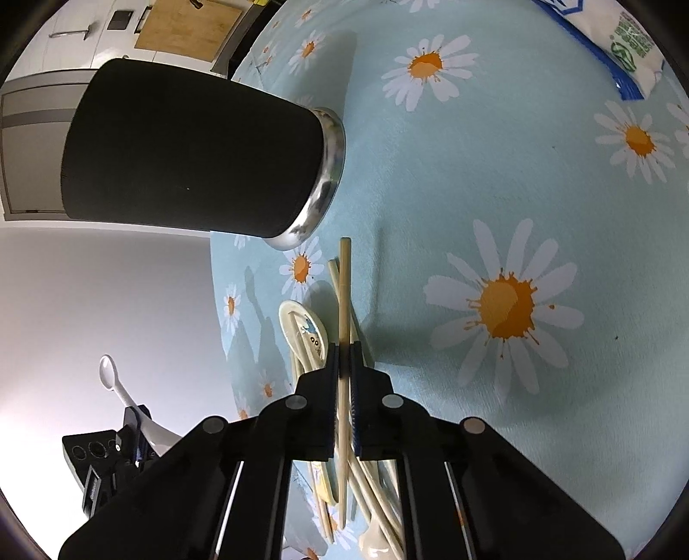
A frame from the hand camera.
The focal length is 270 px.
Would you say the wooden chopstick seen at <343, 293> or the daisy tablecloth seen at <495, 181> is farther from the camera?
wooden chopstick
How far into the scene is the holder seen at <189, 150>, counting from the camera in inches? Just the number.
4.1
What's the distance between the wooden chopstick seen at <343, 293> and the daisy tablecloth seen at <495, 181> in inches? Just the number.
3.4
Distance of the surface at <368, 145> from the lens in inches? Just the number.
5.4
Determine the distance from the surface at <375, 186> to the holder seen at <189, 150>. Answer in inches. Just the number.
3.9
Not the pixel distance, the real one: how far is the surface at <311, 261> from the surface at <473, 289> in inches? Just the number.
4.2
